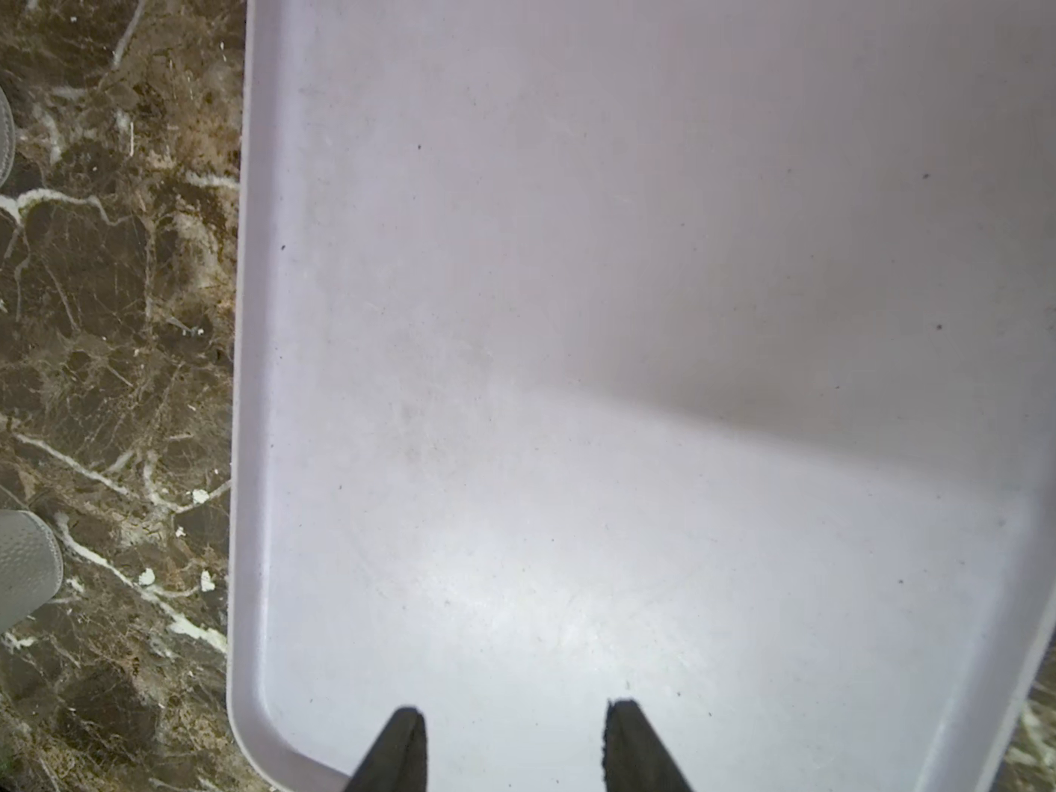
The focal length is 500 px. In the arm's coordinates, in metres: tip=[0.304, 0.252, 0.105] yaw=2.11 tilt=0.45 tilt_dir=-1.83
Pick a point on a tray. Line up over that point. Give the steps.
Tray: pixel (708, 297)
Where the gripper would land: (591, 559)
Gap right in the picture ~ 0.035 m
Gap up in the picture ~ 0.083 m
Picture right, in the arm's axes = (cos(yaw), sin(yaw)) = (cos(2.11), sin(2.11)) = (-0.513, 0.858)
Picture up, in the arm's axes = (-sin(yaw), cos(yaw)) = (-0.858, -0.513)
Move = gap right * picture right + gap up * picture up = 0.035 * (-0.513, 0.858) + 0.083 * (-0.858, -0.513) = (-0.089, -0.013) m
Target = tip + move = (0.304, 0.252) + (-0.089, -0.013) = (0.215, 0.239) m
Length of the move = sqrt((-0.089)**2 + (-0.013)**2) = 0.090 m
Lined up already (within 0.02 m)? 0.090 >= 0.02, so no
